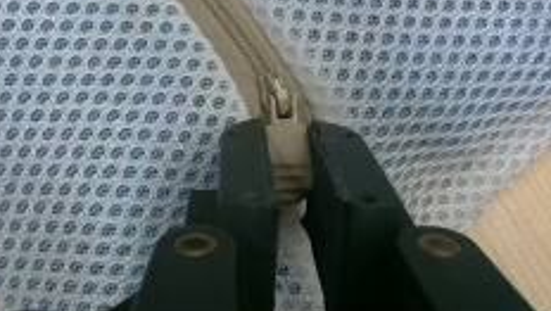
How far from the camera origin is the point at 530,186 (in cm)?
14.2

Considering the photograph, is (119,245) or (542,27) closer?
(119,245)

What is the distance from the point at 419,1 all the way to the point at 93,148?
8.2 centimetres

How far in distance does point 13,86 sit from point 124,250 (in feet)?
0.153

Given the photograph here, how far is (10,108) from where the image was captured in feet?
0.363

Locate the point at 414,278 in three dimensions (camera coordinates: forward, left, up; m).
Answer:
(0.064, -0.016, -0.015)

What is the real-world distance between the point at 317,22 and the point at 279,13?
0.034ft

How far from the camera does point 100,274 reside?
97 mm

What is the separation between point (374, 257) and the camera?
7.2 centimetres

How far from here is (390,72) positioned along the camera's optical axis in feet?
0.400

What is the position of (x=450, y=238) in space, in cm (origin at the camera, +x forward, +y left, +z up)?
(7.0, -2.3, -1.1)

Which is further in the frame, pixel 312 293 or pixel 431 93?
pixel 431 93

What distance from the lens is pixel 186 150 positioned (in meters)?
0.097

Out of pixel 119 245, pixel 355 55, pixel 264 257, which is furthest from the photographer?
pixel 355 55

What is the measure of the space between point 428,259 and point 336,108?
5.1 cm

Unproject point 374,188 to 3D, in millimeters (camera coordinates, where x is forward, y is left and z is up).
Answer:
(74, -14, -5)

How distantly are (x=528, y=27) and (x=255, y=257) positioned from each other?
0.094 meters

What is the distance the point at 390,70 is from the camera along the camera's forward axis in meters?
0.122

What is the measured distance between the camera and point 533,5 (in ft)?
0.417

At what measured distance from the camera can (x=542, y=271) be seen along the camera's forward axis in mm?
143

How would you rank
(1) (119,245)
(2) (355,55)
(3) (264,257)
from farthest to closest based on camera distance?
(2) (355,55) > (1) (119,245) > (3) (264,257)

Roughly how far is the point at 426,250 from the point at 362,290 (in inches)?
0.45

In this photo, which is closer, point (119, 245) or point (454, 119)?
point (119, 245)
